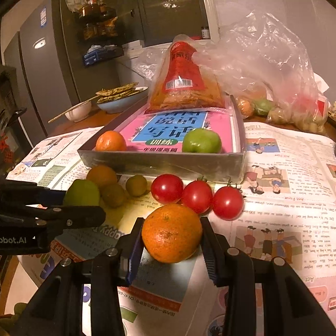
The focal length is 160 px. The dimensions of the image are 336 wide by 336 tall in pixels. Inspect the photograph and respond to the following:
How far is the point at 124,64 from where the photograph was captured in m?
1.196

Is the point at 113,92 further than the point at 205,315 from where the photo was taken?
Yes

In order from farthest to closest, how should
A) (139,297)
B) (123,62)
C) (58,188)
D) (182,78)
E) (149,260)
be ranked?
(123,62), (182,78), (58,188), (149,260), (139,297)

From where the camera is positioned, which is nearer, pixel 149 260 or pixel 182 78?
pixel 149 260

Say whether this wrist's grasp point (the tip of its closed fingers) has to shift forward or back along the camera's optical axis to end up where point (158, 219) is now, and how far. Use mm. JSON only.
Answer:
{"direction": "back", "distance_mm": 30}

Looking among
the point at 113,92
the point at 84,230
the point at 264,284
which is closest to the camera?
the point at 264,284

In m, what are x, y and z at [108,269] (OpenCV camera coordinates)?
(-0.029, 0.048, 0.061)

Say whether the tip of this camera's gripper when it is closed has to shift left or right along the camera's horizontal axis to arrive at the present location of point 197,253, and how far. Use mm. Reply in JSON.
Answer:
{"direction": "right", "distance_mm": 19}

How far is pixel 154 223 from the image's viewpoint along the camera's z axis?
0.311ft

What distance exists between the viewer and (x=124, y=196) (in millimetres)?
165

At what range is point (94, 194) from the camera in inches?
5.37

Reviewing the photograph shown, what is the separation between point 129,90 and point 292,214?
554 millimetres

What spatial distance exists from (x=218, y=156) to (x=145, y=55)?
534mm

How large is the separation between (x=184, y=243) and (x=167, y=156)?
0.095 meters

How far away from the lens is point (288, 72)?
0.186 meters

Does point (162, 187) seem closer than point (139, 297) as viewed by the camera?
No

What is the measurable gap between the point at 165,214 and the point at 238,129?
18.6cm

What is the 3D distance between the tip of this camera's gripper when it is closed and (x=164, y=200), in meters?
0.027

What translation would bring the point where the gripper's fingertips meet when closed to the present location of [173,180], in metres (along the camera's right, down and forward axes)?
(0.000, -0.035, 0.023)

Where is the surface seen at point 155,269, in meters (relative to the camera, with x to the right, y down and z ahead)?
(-0.011, 0.080, 0.107)

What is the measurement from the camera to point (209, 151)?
0.158 m

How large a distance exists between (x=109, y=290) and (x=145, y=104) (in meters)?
0.418

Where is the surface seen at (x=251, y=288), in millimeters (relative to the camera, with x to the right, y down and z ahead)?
(34, 48, 44)

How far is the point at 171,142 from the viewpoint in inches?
9.35

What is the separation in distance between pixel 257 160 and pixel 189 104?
197mm

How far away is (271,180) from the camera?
0.157 m

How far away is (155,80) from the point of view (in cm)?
38.6
